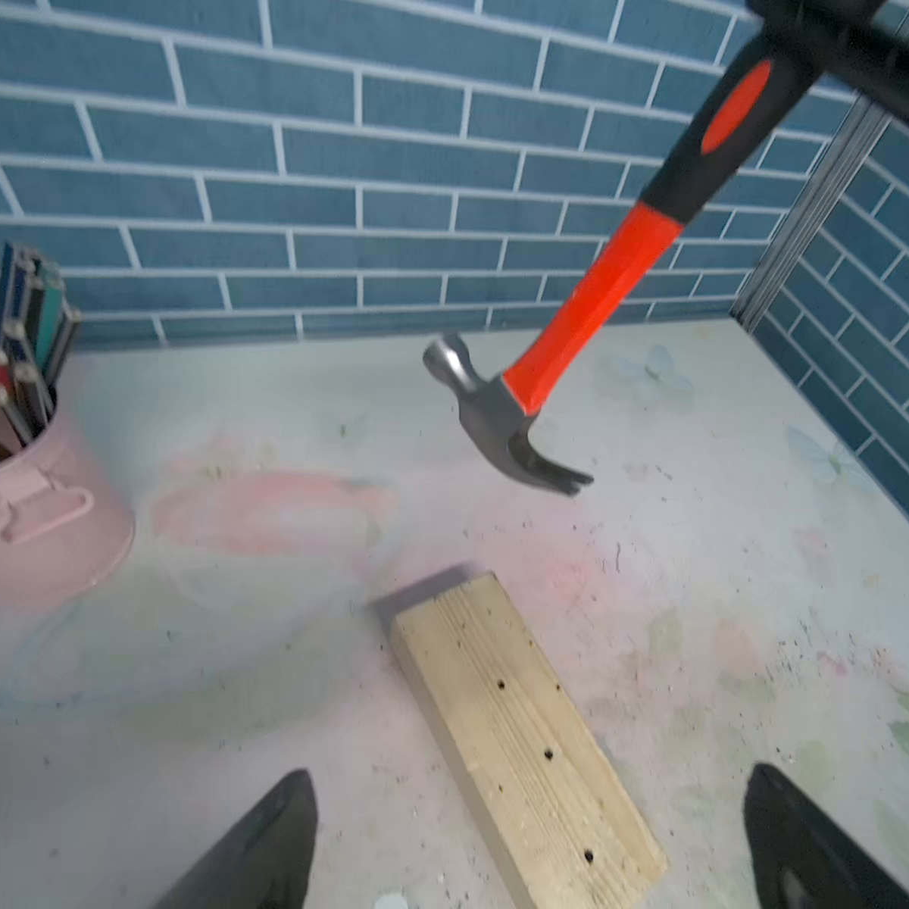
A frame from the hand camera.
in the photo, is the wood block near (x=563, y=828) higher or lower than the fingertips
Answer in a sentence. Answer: The wood block near (x=563, y=828) is lower in the photo.
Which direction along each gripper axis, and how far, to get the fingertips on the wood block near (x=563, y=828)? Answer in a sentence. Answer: The fingertips need to go 20 mm right, 203 mm down and 114 mm forward.
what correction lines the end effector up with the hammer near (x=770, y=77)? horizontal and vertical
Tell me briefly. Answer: Approximately 74 mm right and 123 mm up.
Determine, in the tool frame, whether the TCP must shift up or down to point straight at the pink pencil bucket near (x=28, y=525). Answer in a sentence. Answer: For pointing at the pink pencil bucket near (x=28, y=525), the required vertical shift in the gripper's frame is down.
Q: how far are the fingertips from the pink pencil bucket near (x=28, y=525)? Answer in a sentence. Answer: It's 334 mm.
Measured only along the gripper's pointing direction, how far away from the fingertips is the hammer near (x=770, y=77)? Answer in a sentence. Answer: I'd say 131 mm.
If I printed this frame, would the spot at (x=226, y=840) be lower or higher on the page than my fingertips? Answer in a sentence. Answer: In the frame, the spot at (x=226, y=840) appears lower than the fingertips.
